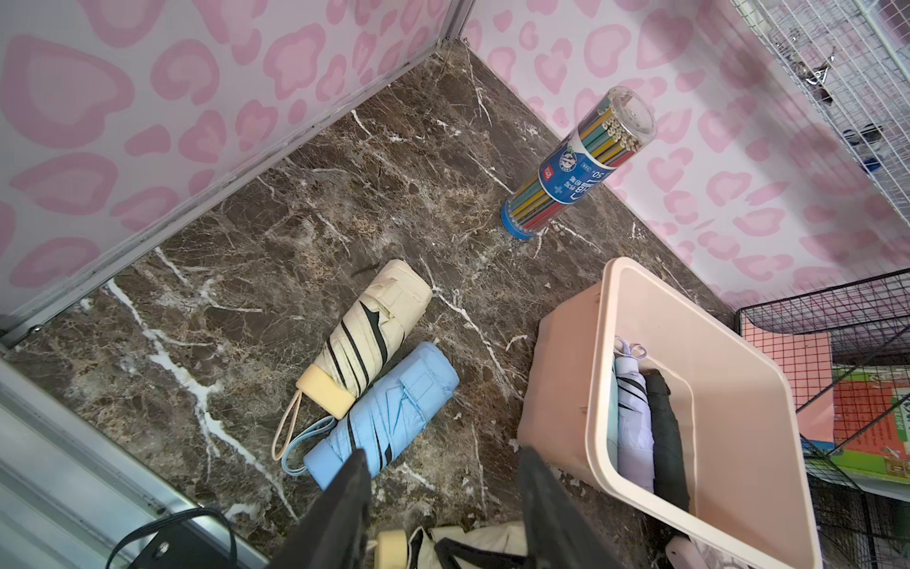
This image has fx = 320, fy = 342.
The striped cream umbrella @ (375,325) is at a depth of 31.7 cm.
Compared with the jaws, the light blue umbrella @ (389,413) is off to the left.
For alignment with the striped cream umbrella @ (375,325), the direction of travel is left.
